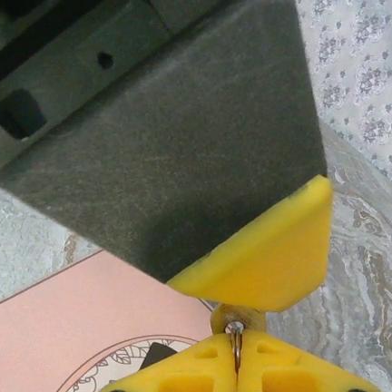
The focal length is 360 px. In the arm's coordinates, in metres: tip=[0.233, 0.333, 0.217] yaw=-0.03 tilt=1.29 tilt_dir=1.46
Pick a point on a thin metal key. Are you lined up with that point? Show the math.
Thin metal key: pixel (235, 340)
Going straight down, the gripper lands at: (237, 352)
Gap right in the picture: about -0.004 m
Gap up in the picture: about -0.002 m
Picture right, in the arm's axes = (cos(yaw), sin(yaw)) = (cos(-0.03), sin(-0.03)) = (1.000, -0.030)
Picture up, in the arm's axes = (-sin(yaw), cos(yaw)) = (0.030, 1.000)
Move = gap right * picture right + gap up * picture up = -0.004 * (1.000, -0.030) + (-0.002) * (0.030, 1.000) = (-0.004, -0.002) m
Goal = tip + move = (0.233, 0.333) + (-0.004, -0.002) = (0.229, 0.331) m
Distance to move = sqrt((-0.004)^2 + (-0.002)^2) = 0.004 m
Lined up (within 0.02 m)? 0.004 < 0.02, so yes
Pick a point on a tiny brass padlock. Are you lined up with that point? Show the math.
Tiny brass padlock: pixel (238, 316)
Going straight down, the gripper lands at: (237, 352)
Gap right in the picture: about -0.002 m
Gap up in the picture: about 0.006 m
Picture right, in the arm's axes = (cos(yaw), sin(yaw)) = (cos(-0.03), sin(-0.03)) = (1.000, -0.030)
Picture up, in the arm's axes = (-sin(yaw), cos(yaw)) = (0.030, 1.000)
Move = gap right * picture right + gap up * picture up = -0.002 * (1.000, -0.030) + 0.006 * (0.030, 1.000) = (-0.002, 0.006) m
Goal = tip + move = (0.233, 0.333) + (-0.002, 0.006) = (0.231, 0.339) m
Distance to move = sqrt((-0.002)^2 + 0.006^2) = 0.006 m
Lined up (within 0.02 m)? 0.006 < 0.02, so yes
